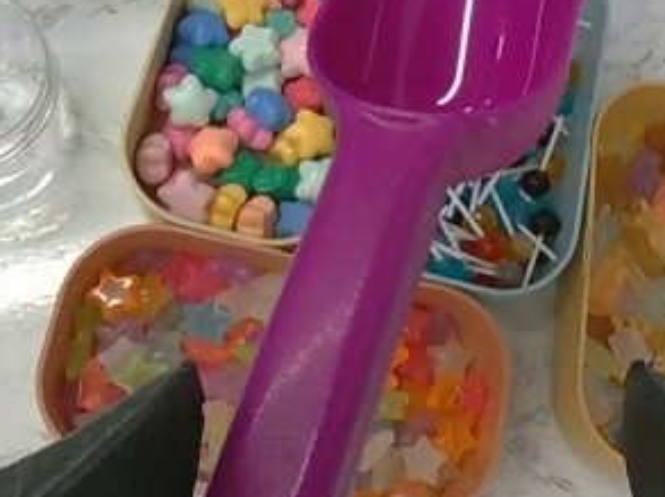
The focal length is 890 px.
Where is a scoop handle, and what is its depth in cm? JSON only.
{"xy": [289, 416], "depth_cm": 14.7}
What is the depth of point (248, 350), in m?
0.38
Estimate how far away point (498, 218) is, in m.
0.43
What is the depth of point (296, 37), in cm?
41.5
